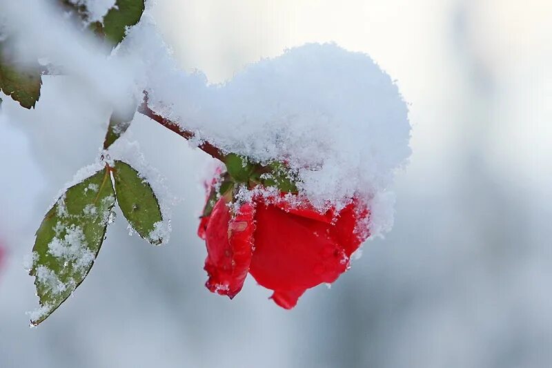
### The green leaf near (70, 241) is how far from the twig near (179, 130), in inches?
2

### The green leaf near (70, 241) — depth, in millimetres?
252

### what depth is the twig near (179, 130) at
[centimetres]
26

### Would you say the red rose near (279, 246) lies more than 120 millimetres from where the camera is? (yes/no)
yes

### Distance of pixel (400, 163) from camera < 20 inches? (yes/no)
yes

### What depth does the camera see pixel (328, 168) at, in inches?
10

